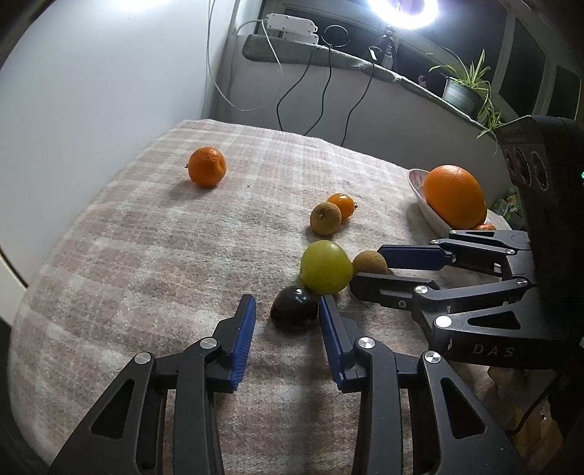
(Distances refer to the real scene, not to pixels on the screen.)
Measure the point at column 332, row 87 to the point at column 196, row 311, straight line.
601 mm

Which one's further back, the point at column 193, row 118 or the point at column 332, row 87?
The point at column 332, row 87

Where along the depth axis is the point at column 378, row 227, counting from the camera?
210 mm

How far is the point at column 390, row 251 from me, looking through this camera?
160 mm

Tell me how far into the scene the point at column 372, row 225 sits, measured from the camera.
211 mm

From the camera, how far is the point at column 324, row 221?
177 mm

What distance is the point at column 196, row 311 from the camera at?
113 mm

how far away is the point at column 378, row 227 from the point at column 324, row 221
69 mm

